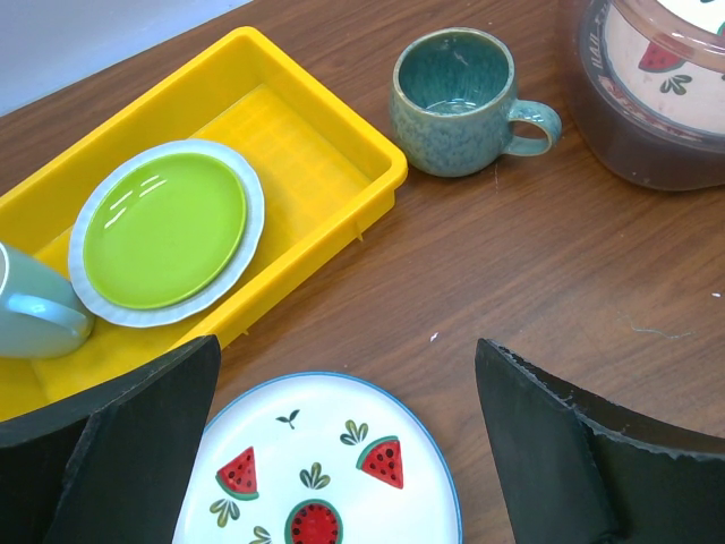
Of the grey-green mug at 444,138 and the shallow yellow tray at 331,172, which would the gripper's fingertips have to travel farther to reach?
the shallow yellow tray
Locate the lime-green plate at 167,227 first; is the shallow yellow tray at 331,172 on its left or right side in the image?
right
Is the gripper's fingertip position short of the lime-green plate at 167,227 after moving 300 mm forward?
no
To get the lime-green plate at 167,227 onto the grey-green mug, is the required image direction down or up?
up
